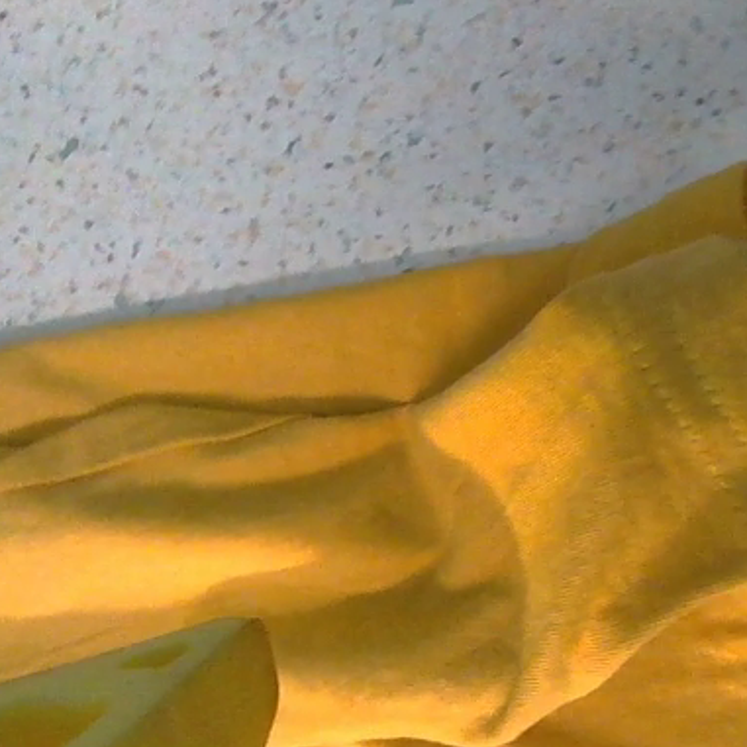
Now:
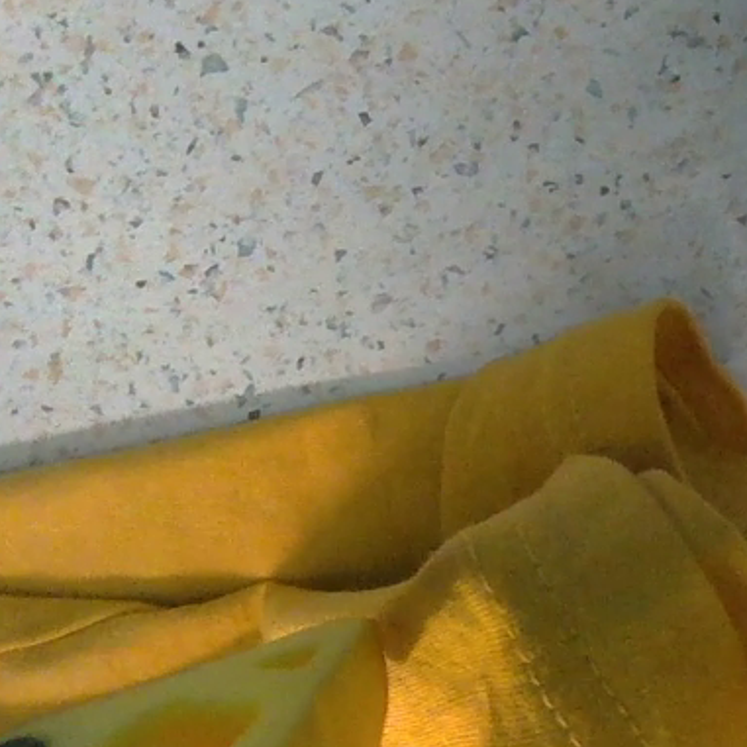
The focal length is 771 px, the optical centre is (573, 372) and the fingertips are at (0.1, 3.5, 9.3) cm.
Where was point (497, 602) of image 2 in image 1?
[613, 310]
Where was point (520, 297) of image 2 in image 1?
[629, 182]
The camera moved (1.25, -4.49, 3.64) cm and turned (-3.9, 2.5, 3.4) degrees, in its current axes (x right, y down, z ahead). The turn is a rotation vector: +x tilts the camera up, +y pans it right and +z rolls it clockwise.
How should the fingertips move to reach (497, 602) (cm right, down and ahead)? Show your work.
Match in image 1: (613, 310)
Lens distortion: small
Without the rotation = (613, 310) rotated by (3.9, -2.5, -3.4) degrees = (574, 256)
Parallax in y = 256 - 602 = -346 px
Pixels from centre = 256 - 372 = -116 px
Depth = (focal length * move down - pixels from centre * move ahead) / parallax = (771 * (-4.49) - (-116) * 3.64) / (-346) = (-3461.79 - (-422.24)) / (-346) = -3039.55 / (-346) = 8.8 cm
Right of the camera = (x - centre x) * depth / focal length = (497 - 573) * 8.8 / 771 = -0.9 cm
Down from the camera = (y - centre y) * depth / focal length = (602 - 372) * 8.8 / 771 = 2.6 cm
From the fingertips = (right, down, depth) - fingertips = (-0.9, 2.6, 8.8) - (0.1, 3.5, 9.3) = (-1.0, -0.9, -0.5) cm
If I closed now, would that point be between the fingertips? yes
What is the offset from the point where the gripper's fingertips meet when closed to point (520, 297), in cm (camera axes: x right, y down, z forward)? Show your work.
Match in image 1: (629, 182)
Lens distortion: small
Without the rotation = (629, 182) rotated by (3.9, -2.5, -3.4) degrees = (583, 124)
Parallax in y = 124 - 297 = -173 px
Pixels from centre = 124 - 372 = -248 px
Depth = (focal length * move down - pixels from centre * move ahead) / parallax = (771 * (-4.49) - (-248) * 3.64) / (-173) = (-3461.79 - (-902.72)) / (-173) = -2559.07 / (-173) = 14.8 cm
Right of the camera = (x - centre x) * depth / focal length = (520 - 573) * 14.8 / 771 = -1.0 cm
Down from the camera = (y - centre y) * depth / focal length = (297 - 372) * 14.8 / 771 = -1.4 cm
From the fingertips = (right, down, depth) - fingertips = (-1.0, -1.4, 14.8) - (0.1, 3.5, 9.3) = (-1.1, -4.9, 5.5) cm
If I closed now, would that point be between the fingertips? no
